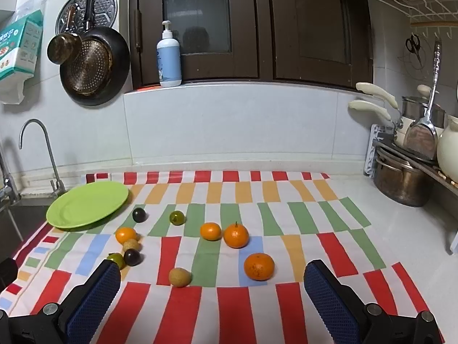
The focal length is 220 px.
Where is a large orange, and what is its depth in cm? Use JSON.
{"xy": [258, 266], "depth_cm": 27.7}
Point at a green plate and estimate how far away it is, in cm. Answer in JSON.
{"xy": [85, 204], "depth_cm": 49.2}
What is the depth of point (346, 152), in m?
0.58
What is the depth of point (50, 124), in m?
0.55
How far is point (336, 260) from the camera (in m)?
0.30
